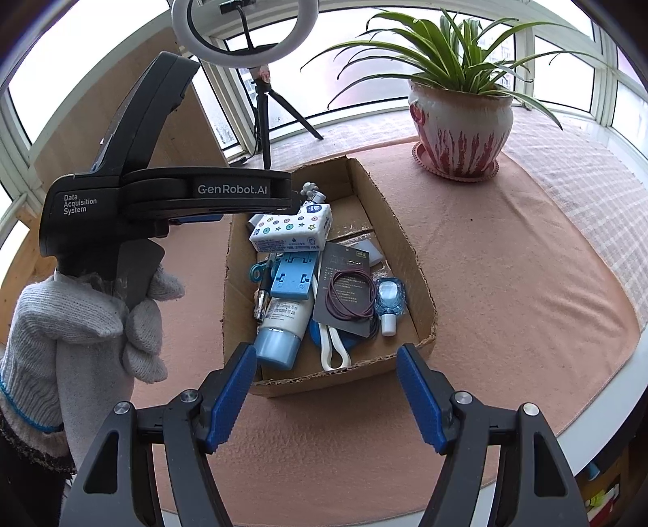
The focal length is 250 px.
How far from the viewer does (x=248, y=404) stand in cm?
22.3

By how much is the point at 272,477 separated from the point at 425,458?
138 mm

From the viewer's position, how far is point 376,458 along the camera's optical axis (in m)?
0.171

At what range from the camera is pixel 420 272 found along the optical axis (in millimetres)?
186

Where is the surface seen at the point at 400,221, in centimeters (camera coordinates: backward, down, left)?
(-30.6, -7.7, -9.8)

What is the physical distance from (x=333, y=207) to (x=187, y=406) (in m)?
0.316

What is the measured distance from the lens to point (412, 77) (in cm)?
19.8

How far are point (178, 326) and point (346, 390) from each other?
0.795 ft

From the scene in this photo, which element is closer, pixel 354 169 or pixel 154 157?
pixel 354 169

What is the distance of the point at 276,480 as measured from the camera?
174 millimetres

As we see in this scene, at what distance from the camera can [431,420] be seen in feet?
0.223

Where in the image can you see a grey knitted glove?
(84, 336)

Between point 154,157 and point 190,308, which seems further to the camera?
point 154,157

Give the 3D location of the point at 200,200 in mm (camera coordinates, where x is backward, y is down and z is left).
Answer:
(-92, -34, 53)

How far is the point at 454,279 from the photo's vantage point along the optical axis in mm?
244

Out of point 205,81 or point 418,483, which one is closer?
point 418,483

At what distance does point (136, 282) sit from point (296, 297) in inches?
5.60

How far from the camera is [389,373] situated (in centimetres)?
21.1
